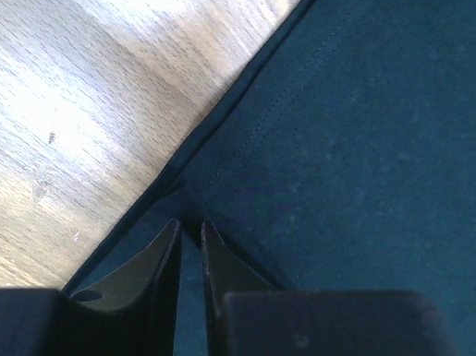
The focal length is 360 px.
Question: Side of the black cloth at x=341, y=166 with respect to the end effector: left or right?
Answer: Right for the black cloth.

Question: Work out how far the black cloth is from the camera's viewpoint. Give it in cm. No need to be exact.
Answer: I'd say 16 centimeters.

